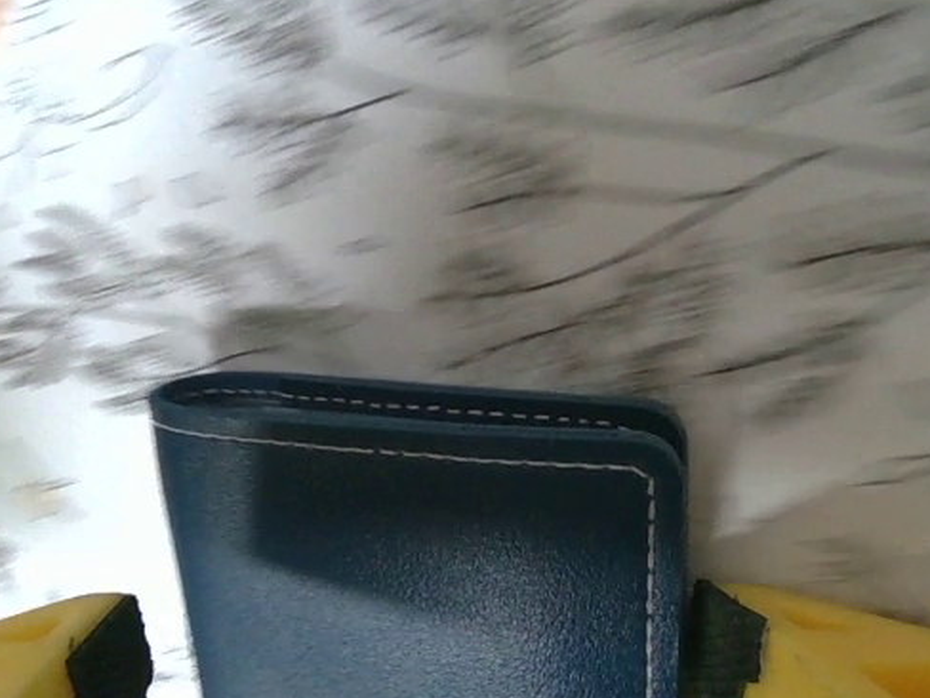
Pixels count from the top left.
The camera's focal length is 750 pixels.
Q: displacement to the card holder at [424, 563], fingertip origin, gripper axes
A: 0.001 meters right, 0.009 meters up, 0.001 meters forward
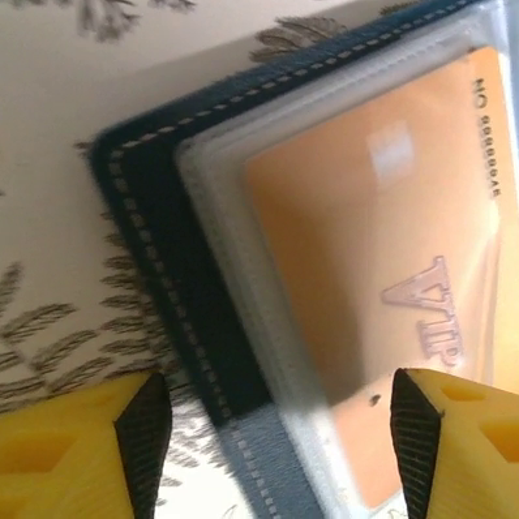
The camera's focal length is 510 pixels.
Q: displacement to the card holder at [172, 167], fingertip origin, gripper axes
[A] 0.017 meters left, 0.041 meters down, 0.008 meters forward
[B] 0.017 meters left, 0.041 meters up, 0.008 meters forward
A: B
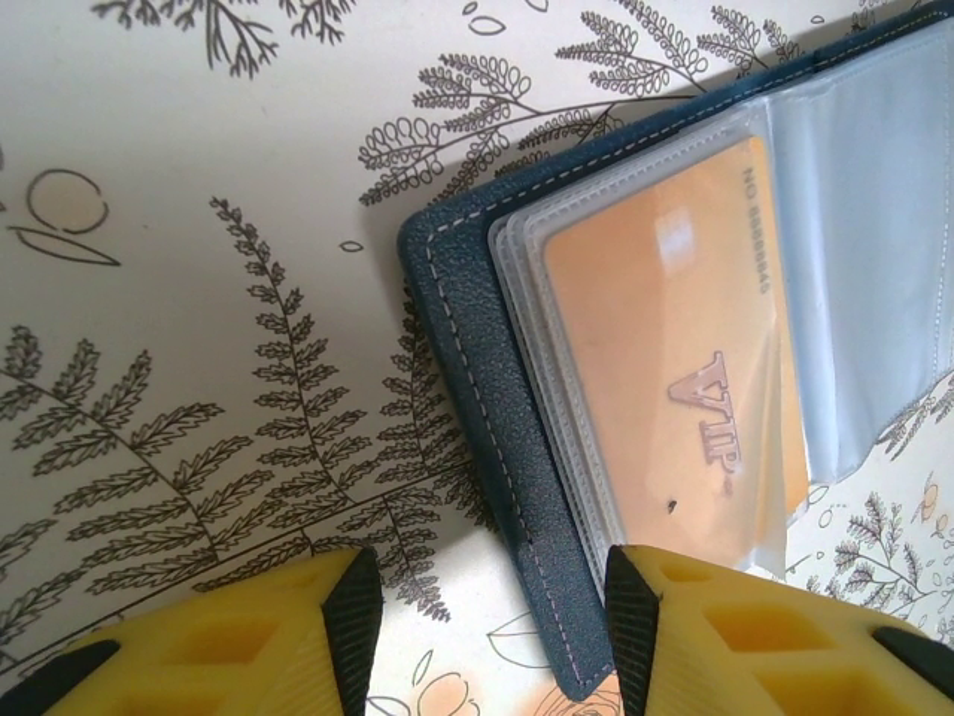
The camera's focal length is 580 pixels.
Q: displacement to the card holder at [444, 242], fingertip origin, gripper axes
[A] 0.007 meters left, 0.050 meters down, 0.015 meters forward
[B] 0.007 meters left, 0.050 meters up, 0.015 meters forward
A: B
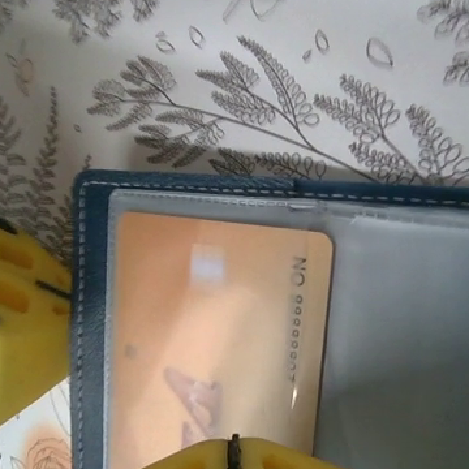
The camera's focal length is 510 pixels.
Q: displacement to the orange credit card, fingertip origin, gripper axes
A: 0.003 meters left, 0.015 meters up, 0.027 meters forward
